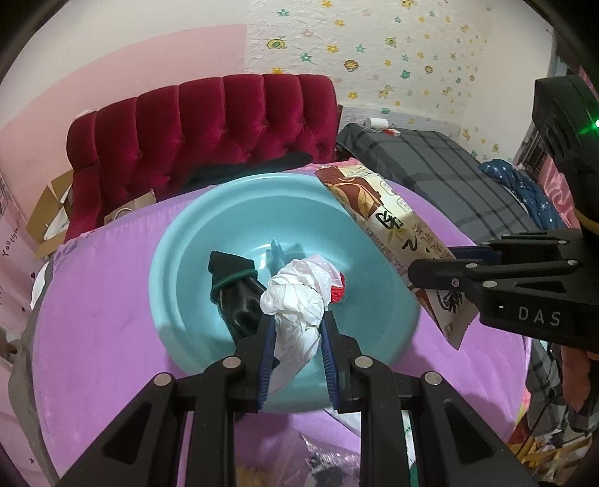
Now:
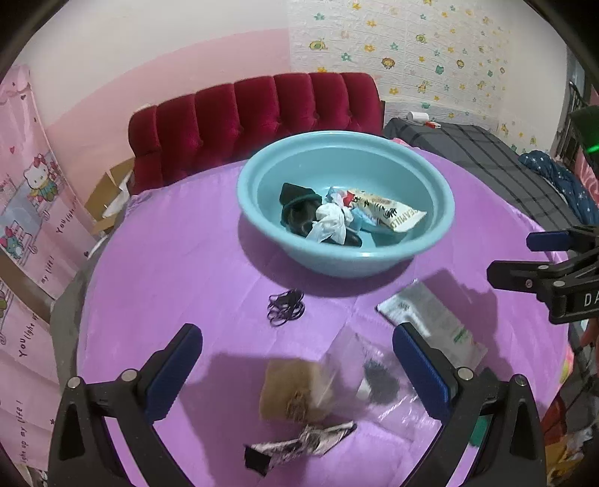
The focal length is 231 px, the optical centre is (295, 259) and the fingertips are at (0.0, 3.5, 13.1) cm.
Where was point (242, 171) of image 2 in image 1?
[160, 243]
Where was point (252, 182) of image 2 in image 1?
[171, 261]
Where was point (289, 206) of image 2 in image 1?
[217, 288]
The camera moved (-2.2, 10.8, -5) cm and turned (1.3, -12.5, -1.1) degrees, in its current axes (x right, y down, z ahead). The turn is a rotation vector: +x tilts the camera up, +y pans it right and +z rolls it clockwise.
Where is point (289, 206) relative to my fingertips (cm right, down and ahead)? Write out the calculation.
Same point in image 1: (217, 288)
Lens distortion: small
With the camera's turn undone = (217, 288) rotated by (-1.3, 12.5, 1.1) degrees = (269, 291)
Parallax in y = 291 − 206 = 85 px
Pixels from centre = 291 − 259 = 32 px
Depth = (focal length × move down − pixels from centre × move ahead) ÷ parallax = (231 × 10.8 − 32 × (-5)) ÷ 85 = (2494.8 − (-160)) ÷ 85 = 2654.8 ÷ 85 = 31.2 cm
Right of the camera = (x − centre x) × depth ÷ focal length = (289 − 295) × 31.2 ÷ 231 = -0.8 cm
Down from the camera = (y − centre y) × depth ÷ focal length = (206 − 259) × 31.2 ÷ 231 = -7.2 cm
Offset = (right, down, depth) − fingertips = (-0.8, -7.2, 31.2) − (0.0, 3.5, 13.1) = (-0.8, -10.7, 18.1) cm
Is that point where the fingertips would close? no
